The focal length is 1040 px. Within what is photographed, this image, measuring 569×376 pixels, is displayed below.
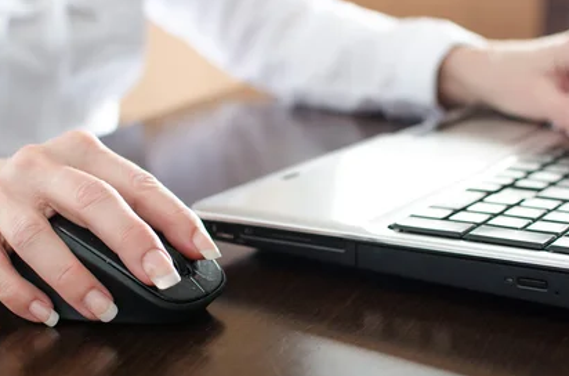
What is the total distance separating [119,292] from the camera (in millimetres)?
549

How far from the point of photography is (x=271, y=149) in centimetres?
97

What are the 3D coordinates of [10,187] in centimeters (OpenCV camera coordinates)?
(-16, 0, 59)

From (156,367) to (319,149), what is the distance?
478mm

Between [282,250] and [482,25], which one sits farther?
[482,25]

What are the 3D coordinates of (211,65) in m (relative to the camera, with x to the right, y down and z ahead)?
(-0.17, -0.29, 2.47)

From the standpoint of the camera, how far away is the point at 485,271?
0.56 meters

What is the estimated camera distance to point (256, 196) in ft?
2.25

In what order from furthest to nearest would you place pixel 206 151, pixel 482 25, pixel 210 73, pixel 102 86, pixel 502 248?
pixel 210 73 > pixel 482 25 > pixel 102 86 > pixel 206 151 > pixel 502 248

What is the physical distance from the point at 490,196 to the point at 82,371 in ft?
0.92

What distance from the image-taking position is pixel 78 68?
1128mm

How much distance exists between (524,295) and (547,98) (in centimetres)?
42

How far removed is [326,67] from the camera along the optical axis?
1162 mm

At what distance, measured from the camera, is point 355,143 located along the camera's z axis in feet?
3.24

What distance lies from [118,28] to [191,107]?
0.12 metres

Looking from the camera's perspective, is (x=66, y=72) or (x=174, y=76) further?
(x=174, y=76)

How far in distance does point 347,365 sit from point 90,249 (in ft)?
0.51

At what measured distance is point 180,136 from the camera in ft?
3.40

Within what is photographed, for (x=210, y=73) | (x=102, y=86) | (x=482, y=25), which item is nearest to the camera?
(x=102, y=86)

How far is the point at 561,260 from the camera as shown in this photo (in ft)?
1.73

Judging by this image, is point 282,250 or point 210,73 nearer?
point 282,250

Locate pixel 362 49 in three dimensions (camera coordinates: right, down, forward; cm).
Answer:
(9, -15, 116)

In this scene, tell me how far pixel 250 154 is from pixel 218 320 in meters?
0.40
